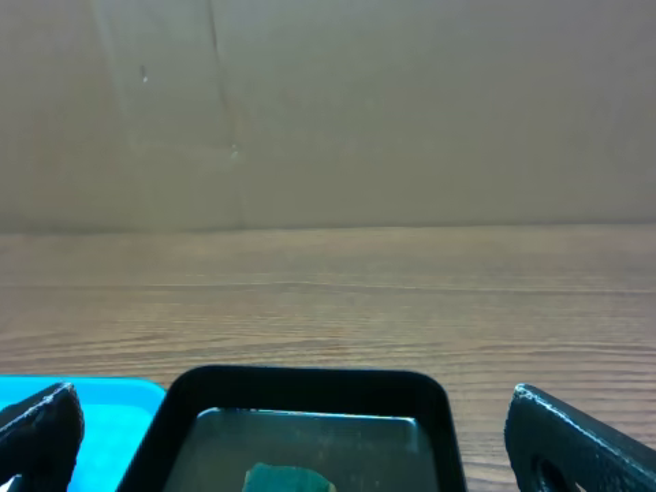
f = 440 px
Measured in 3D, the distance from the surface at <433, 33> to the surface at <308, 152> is two hundred nine millimetres.
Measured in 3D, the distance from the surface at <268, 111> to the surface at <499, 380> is four hundred seventeen millimetres.
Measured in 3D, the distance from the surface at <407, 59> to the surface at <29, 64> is five hundred three millimetres.
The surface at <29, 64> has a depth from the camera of five hundred sixty-five millimetres.
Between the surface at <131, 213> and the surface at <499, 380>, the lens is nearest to the surface at <499, 380>.
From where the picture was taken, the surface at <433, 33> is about five hundred thirty-two millimetres away.
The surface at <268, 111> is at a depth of five hundred eighty-one millimetres.
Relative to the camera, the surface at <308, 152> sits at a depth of six hundred five millimetres.
